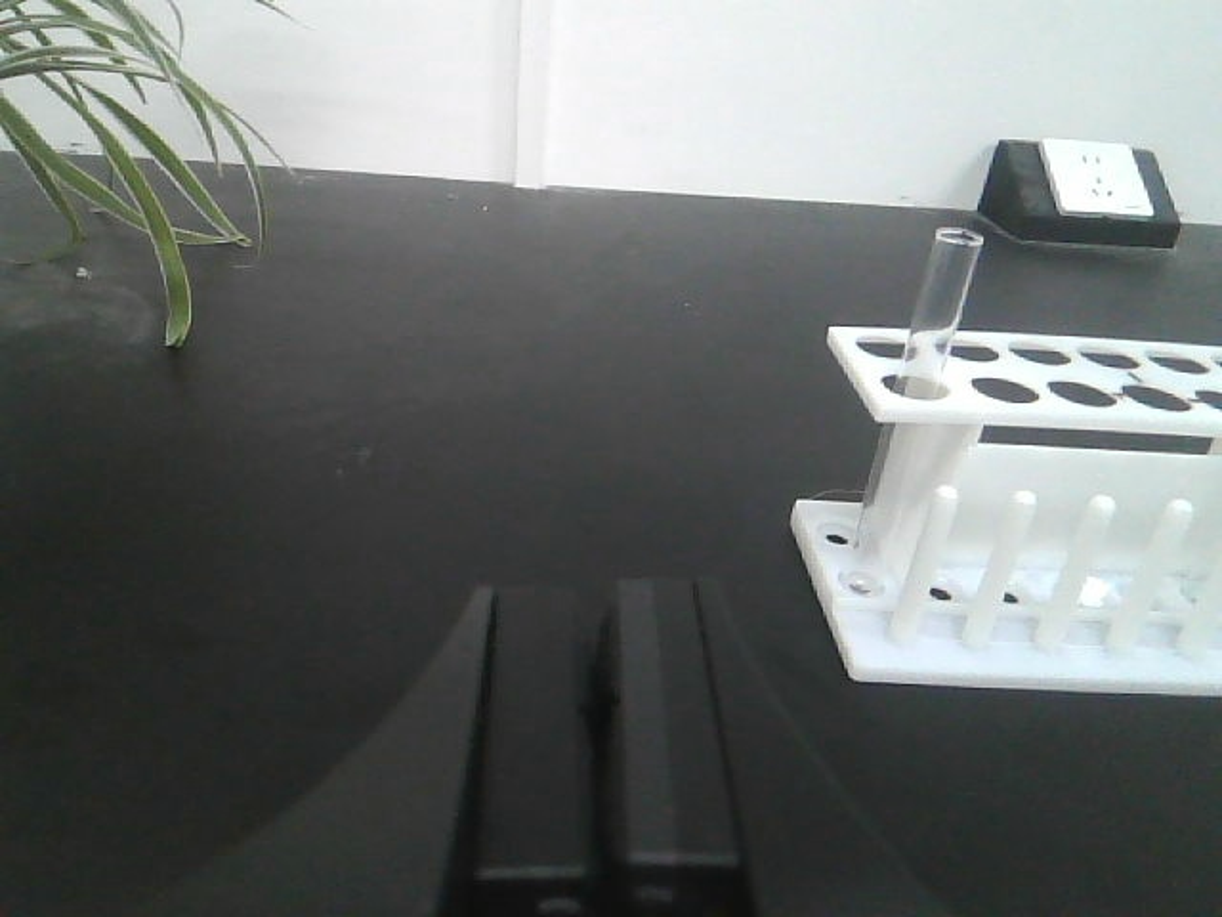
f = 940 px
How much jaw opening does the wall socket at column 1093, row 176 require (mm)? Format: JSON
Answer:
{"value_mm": 87}
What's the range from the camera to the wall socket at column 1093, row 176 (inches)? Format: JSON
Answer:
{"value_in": 33.4}
